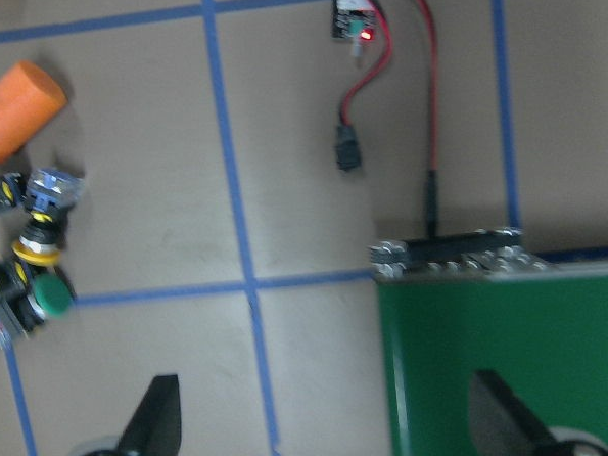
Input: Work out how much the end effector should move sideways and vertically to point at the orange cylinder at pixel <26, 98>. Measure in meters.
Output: left 0.227; up 0.124
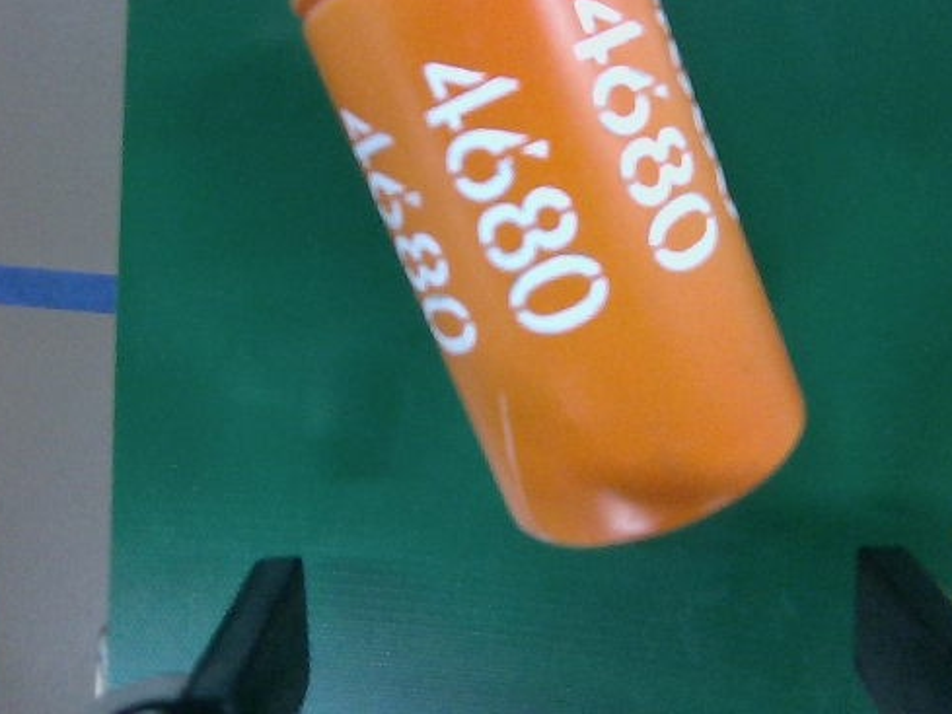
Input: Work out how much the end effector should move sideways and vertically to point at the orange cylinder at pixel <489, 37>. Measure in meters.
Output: left 0.014; up 0.088
